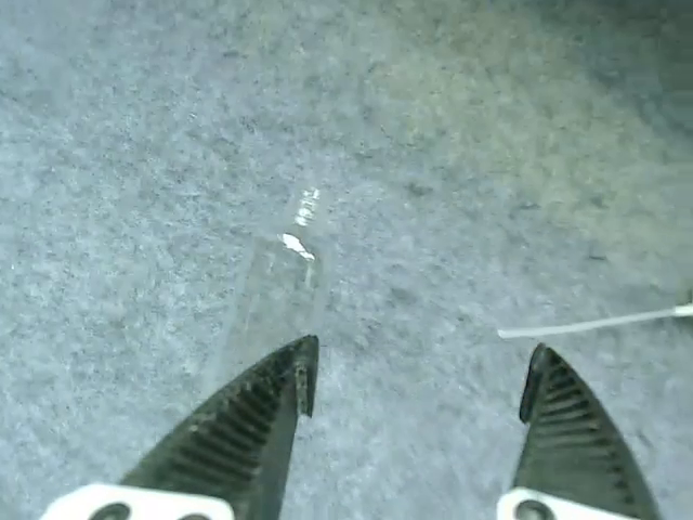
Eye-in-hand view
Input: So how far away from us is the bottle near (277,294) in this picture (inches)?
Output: 9.6 in
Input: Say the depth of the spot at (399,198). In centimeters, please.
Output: 24.8 cm
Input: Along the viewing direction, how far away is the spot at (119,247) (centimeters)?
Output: 24.8 cm
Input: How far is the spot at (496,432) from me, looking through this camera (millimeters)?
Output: 233 mm
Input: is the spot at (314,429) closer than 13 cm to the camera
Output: no
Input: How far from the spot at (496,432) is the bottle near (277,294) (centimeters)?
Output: 12.5 cm
